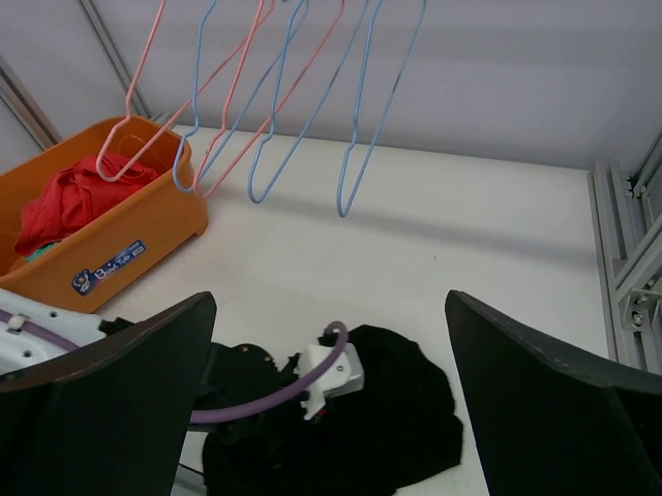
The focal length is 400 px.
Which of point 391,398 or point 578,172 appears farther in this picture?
point 578,172

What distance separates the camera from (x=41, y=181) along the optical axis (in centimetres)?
74.0

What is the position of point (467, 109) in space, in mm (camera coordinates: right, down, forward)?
(268, -286, 797)

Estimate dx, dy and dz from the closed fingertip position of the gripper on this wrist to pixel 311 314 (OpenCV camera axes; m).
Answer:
(-0.030, 0.079, 0.483)

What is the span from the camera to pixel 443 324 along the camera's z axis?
1.949 ft

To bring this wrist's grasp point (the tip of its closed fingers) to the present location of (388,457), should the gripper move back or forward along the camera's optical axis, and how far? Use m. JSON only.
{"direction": "forward", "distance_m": 0.319}

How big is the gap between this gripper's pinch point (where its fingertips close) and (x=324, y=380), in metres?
0.262

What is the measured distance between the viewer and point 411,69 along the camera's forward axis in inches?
30.62

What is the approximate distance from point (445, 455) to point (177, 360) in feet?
1.479

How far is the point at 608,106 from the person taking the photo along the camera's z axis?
70.6cm

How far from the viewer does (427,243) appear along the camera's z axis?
0.703 metres

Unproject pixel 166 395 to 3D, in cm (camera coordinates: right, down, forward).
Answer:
(-4.5, 3.8, 10.8)

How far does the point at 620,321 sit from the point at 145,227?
712 millimetres

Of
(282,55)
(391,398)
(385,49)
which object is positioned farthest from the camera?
(282,55)

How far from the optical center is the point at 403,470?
1.520 feet

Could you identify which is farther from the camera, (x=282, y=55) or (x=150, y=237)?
(x=282, y=55)

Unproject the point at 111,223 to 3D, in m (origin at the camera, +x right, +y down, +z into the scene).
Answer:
(-0.331, -0.044, 0.601)

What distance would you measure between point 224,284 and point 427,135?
52.9 centimetres

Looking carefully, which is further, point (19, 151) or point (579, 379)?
point (19, 151)

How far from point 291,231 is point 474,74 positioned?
44.9 cm

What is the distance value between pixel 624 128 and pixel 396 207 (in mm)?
432

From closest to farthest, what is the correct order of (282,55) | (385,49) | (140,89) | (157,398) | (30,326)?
(157,398) < (30,326) < (385,49) < (282,55) < (140,89)

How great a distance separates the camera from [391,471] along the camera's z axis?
1.513 feet

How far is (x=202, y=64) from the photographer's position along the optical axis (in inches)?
36.94

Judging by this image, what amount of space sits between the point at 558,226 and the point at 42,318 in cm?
73.1

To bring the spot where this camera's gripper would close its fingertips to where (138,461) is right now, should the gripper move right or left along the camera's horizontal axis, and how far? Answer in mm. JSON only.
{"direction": "left", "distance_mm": 44}

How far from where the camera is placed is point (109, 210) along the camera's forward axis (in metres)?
0.631
